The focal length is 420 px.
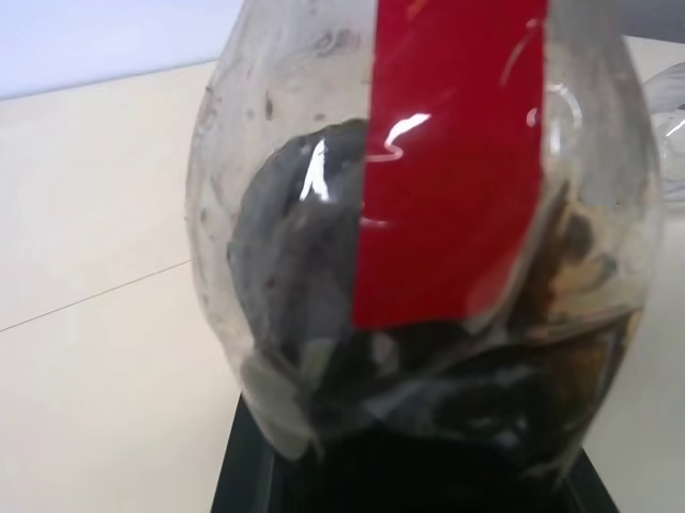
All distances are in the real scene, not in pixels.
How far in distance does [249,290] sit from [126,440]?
8.0 cm

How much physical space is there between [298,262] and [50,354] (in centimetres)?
13.5

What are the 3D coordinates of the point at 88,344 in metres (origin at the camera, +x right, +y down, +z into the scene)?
(-0.108, 0.037, 0.177)

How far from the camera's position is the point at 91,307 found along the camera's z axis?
0.195 meters

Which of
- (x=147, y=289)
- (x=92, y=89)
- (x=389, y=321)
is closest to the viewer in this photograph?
(x=389, y=321)

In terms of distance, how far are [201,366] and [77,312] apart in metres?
0.073

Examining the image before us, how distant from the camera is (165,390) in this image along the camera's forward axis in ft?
0.522

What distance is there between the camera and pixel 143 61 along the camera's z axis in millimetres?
501

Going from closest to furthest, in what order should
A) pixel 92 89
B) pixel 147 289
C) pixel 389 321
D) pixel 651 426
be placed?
1. pixel 389 321
2. pixel 651 426
3. pixel 147 289
4. pixel 92 89

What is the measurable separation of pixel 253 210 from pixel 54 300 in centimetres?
13.8

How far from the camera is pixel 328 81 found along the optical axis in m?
0.151

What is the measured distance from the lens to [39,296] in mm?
201

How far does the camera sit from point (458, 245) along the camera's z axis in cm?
9.8

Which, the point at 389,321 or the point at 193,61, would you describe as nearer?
the point at 389,321

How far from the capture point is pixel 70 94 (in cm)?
44.9

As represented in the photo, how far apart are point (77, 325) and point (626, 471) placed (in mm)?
218

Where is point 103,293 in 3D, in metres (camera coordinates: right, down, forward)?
(-0.115, 0.017, 0.202)

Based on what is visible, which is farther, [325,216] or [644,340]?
[644,340]

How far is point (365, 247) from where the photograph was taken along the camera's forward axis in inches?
3.80

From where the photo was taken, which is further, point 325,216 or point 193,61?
point 193,61

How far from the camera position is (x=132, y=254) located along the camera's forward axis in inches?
8.81

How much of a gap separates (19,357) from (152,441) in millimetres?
78

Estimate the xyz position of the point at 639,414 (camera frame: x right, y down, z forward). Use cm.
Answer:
(10.4, 5.5, 14.6)
